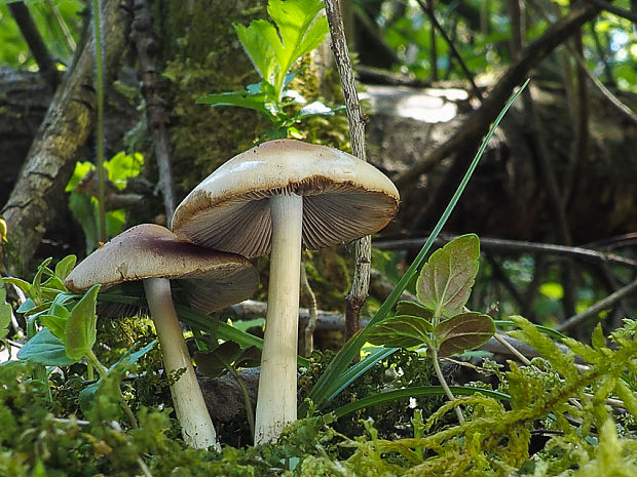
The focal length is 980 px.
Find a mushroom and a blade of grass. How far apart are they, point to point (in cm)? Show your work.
Mushroom: pixel (280, 228), depth: about 31.0 cm
Blade of grass: pixel (358, 342), depth: about 29.2 cm
Gap across the image: about 4.2 cm
Depth gap = 31.0 - 29.2 = 1.8 cm
Straight-line distance = sqrt(gap across the image^2 + depth gap^2) = sqrt(4.2^2 + 1.8^2) = 4.6 cm
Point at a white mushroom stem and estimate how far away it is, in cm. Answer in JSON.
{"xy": [282, 323], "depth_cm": 30.3}
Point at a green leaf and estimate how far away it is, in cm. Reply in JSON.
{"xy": [449, 276], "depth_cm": 28.2}
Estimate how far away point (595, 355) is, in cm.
26.0
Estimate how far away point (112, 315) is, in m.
0.342
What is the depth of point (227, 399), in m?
0.324
